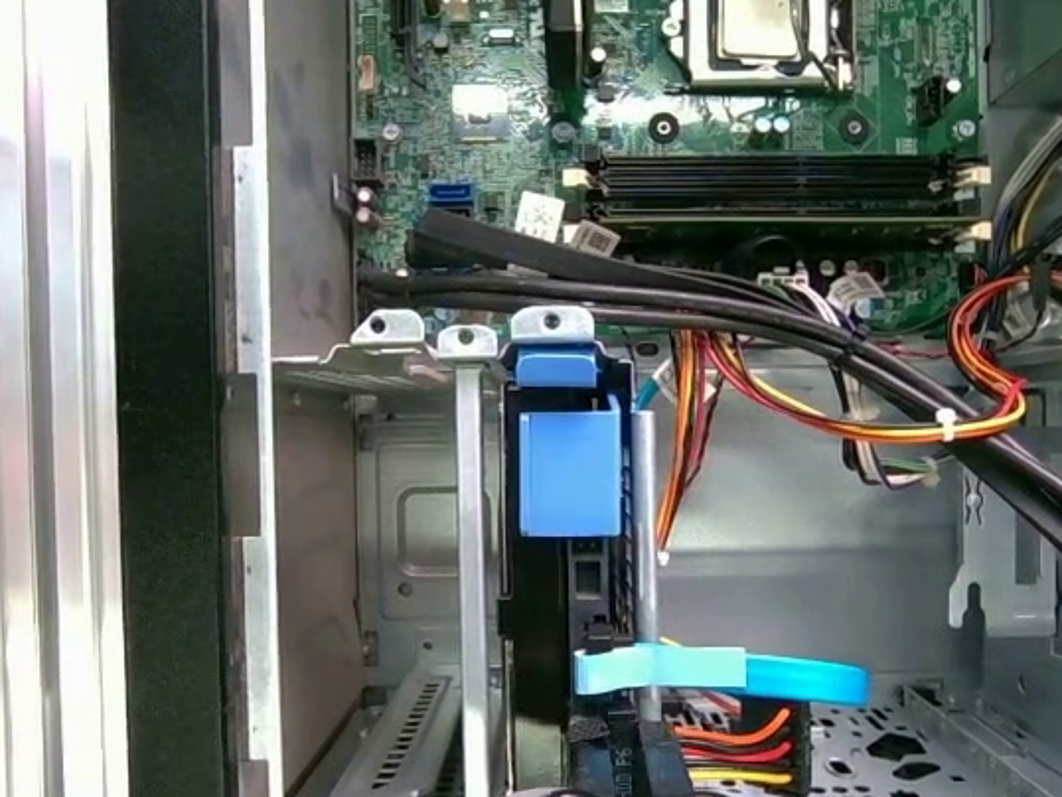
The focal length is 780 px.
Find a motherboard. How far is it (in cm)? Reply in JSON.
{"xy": [755, 119], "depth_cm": 30.5}
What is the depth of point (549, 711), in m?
0.167
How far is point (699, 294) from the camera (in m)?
0.239
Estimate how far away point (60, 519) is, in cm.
32.2
